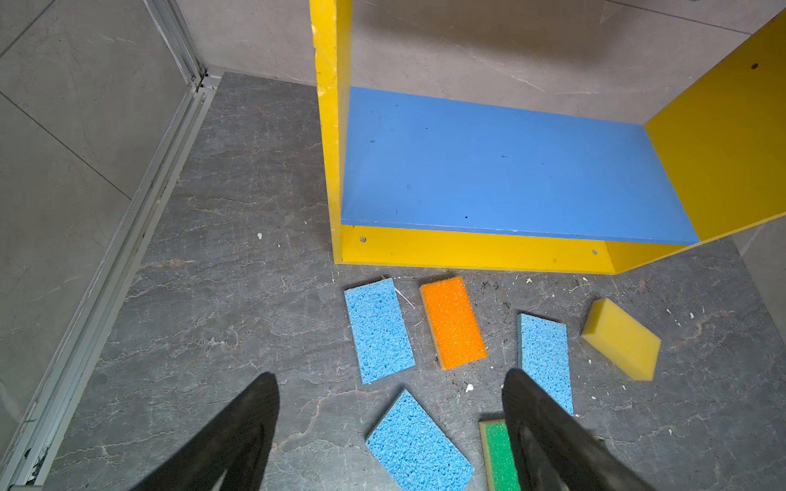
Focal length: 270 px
To push the light blue sponge located at (x=541, y=334) aside, should the gripper travel along the right or left part of the frame?
right
Would the orange sponge located at (x=446, y=299) survive a crop that discards everything to the right of the gripper?
no
Taking the top-left corner as the origin, which would have the minimum y pixel coordinate, the scourer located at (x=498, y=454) or the light blue sponge located at (x=541, y=334)?
the light blue sponge
Gust hitting the light blue sponge located at (x=541, y=334) on its outward-facing side: would it move left or right in the photo?
left
